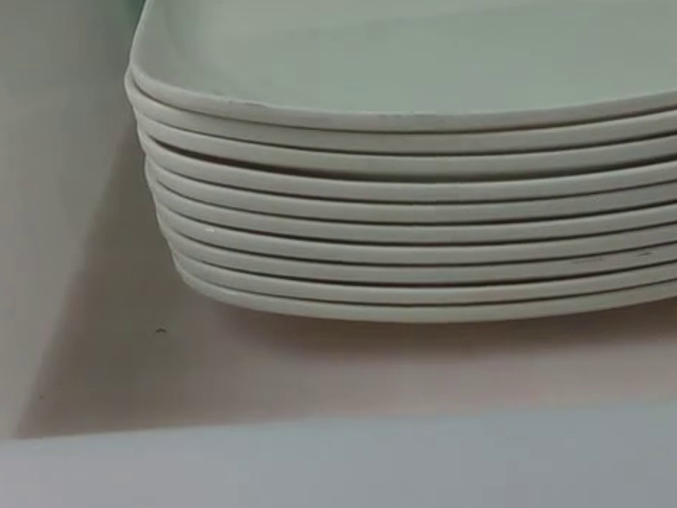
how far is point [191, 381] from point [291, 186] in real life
roughly 7.7 centimeters

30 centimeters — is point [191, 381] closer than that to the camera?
no

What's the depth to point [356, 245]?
roughly 37.8 centimeters

